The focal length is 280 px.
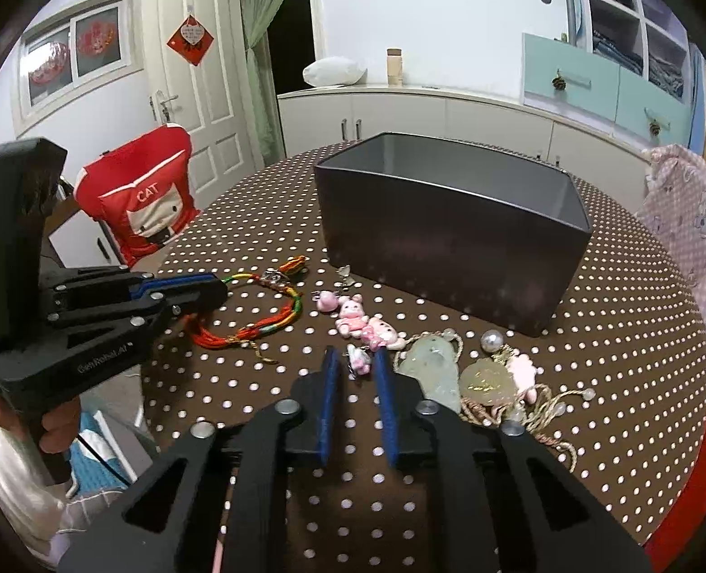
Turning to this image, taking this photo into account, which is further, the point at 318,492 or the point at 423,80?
the point at 423,80

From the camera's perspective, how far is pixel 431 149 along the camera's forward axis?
183 millimetres

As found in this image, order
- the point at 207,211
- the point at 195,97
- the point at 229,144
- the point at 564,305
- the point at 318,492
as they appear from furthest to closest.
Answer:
the point at 229,144 > the point at 195,97 > the point at 207,211 > the point at 564,305 > the point at 318,492

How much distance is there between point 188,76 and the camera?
115.6 cm

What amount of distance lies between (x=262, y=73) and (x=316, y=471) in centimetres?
261.9

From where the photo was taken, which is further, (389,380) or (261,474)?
(389,380)

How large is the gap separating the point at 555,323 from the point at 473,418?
8.5cm

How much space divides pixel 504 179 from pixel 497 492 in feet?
0.61

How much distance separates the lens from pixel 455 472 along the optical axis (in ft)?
0.16

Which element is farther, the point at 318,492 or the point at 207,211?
the point at 207,211

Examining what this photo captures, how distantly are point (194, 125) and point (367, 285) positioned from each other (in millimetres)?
1917

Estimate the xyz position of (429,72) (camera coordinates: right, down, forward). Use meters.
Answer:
(0.367, -1.042, 1.027)

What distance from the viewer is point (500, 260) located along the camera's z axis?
11.4 cm

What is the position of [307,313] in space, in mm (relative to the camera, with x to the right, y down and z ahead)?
(-25, 15, 152)

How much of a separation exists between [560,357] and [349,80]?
148.7cm

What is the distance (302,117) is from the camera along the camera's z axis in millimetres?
1057

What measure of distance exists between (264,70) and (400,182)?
2.55 metres

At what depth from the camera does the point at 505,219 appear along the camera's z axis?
0.10 metres

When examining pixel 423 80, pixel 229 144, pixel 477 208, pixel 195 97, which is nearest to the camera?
pixel 477 208

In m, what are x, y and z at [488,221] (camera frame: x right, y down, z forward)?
(0.057, -0.027, 0.106)

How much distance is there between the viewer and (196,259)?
0.20 m

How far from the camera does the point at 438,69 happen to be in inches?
39.07

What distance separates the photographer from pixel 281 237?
0.21 metres
